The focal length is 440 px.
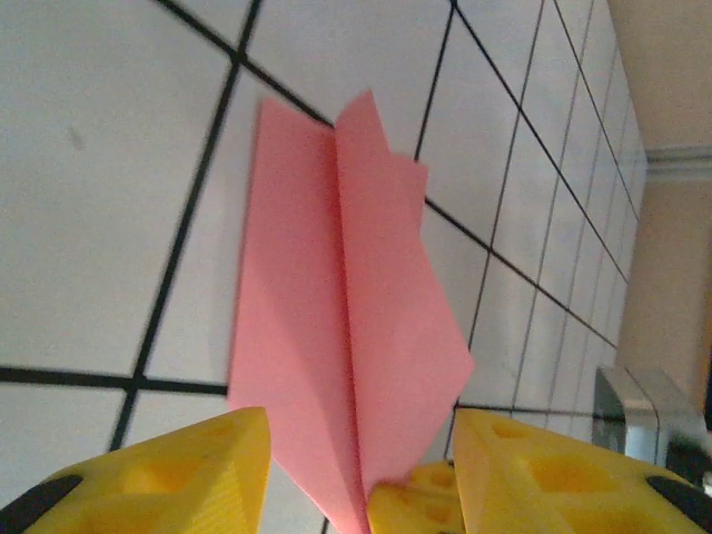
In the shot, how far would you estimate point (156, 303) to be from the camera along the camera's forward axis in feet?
0.402

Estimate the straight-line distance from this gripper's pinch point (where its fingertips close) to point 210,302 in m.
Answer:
0.066

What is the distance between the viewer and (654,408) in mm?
141

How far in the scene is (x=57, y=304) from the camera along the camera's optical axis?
10.4 cm

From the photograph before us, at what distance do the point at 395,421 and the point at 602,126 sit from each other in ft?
1.421

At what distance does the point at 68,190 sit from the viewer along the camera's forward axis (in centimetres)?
10.3

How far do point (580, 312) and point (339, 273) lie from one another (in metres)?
0.386

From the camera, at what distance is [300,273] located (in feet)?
0.530

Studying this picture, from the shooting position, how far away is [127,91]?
0.111 metres

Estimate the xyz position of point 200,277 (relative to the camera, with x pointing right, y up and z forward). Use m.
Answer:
(-0.046, -0.002, 0.132)

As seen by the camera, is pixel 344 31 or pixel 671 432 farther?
pixel 344 31

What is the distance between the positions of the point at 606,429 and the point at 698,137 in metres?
0.682

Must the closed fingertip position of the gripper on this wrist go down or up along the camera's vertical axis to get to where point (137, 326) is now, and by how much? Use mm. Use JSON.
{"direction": "up", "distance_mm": 19}

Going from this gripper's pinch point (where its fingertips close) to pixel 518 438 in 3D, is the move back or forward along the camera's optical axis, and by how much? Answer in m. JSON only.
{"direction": "back", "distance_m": 0.018}

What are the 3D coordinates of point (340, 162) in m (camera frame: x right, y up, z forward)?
(-0.005, 0.041, 0.168)

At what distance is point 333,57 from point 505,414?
28.3 cm

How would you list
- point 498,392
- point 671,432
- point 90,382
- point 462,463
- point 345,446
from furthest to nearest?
point 498,392, point 345,446, point 671,432, point 90,382, point 462,463

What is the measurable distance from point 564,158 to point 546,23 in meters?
0.112

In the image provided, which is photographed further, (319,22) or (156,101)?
(319,22)

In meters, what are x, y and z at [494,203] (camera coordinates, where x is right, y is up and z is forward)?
(0.090, 0.043, 0.281)

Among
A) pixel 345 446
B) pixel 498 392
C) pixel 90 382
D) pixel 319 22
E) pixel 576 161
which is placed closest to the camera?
pixel 90 382

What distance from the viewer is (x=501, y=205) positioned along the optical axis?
288 mm

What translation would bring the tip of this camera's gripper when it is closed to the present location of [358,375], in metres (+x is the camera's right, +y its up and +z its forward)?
(0.001, -0.009, 0.086)

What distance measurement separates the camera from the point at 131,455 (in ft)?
0.231

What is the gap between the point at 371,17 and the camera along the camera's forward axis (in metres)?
0.176

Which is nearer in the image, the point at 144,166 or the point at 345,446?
the point at 144,166

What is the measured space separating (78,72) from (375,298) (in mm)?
115
